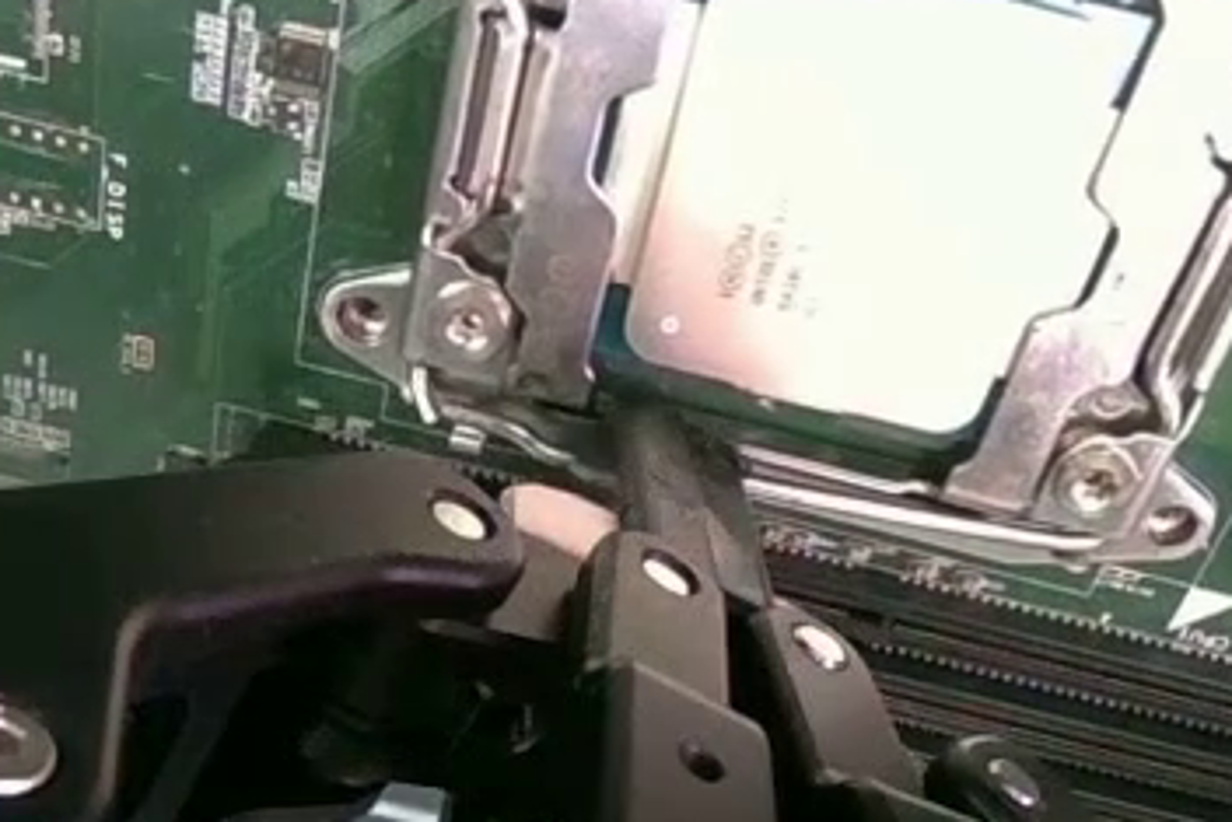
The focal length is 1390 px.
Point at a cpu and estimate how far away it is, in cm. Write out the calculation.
Location: (880, 159)
Opposite edges: (665, 148), (1103, 240)
Apparent size = √((1103 - 665)² + (240 - 148)²) = 448 px
Physical size ≈ 4.5 cm
Distance = focal length × physical size / apparent size = 1390 × 4.5 / 448 = 14.0 cm
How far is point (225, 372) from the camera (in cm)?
16.4
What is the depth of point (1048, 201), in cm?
13.6
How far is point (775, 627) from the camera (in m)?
0.125
